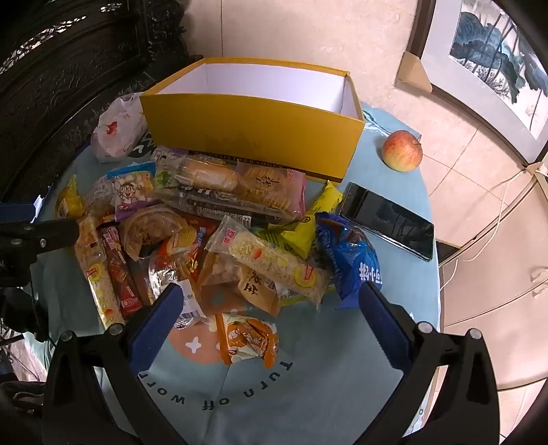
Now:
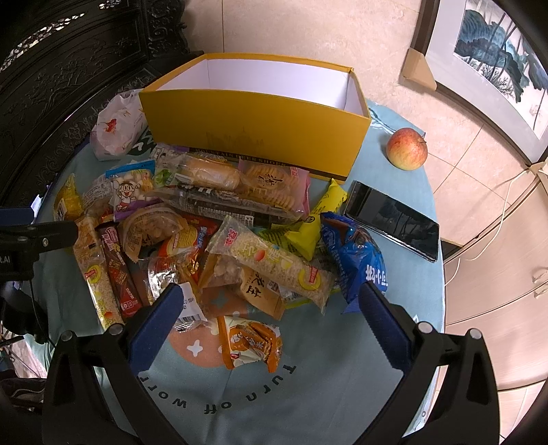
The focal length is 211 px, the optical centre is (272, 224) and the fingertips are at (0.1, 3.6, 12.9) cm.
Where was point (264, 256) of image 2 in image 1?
[261, 255]
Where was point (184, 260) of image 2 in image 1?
[184, 258]
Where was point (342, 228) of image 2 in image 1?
[337, 227]
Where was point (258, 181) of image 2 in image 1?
[255, 183]
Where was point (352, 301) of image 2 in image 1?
[346, 298]
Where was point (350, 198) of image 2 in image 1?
[345, 199]
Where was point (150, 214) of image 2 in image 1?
[150, 214]
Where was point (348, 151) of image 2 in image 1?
[343, 153]
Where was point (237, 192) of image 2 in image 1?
[235, 193]
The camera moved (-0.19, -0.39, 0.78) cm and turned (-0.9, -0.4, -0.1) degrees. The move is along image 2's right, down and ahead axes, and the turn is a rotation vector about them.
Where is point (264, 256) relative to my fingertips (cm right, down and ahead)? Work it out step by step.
In image 1: (261, 255)
Lens distortion: small
Corrected for the turn = (261, 255) rotated by (0.9, 0.4, 0.1) degrees = (262, 252)
Shift in y = 252 - 256 = -4 px, too small to triangulate
Depth ~ 18.8 cm
Right of the camera = (x - centre x) * depth / focal length = (264 - 272) * 18.8 / 211 = -0.7 cm
Down from the camera = (y - centre y) * depth / focal length = (256 - 224) * 18.8 / 211 = 2.9 cm
From the fingertips = (right, down, depth) - fingertips = (-0.7, 2.9, 18.8) - (0.1, 3.6, 12.9) = (-0.8, -0.7, 5.9) cm
Is that point where the fingertips would close? no
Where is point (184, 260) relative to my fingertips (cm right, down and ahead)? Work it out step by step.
In image 1: (184, 258)
Lens distortion: small
Corrected for the turn = (184, 258) rotated by (0.9, 0.4, 0.1) degrees = (186, 254)
Shift in y = 254 - 260 = -6 px, too small to triangulate
Depth ~ 21.0 cm
Right of the camera ~ -9.3 cm
Down from the camera ~ 3.9 cm
From the fingertips = (right, down, depth) - fingertips = (-9.3, 3.9, 21.0) - (0.1, 3.6, 12.9) = (-9.4, 0.3, 8.1) cm
Is that point where the fingertips would close? no
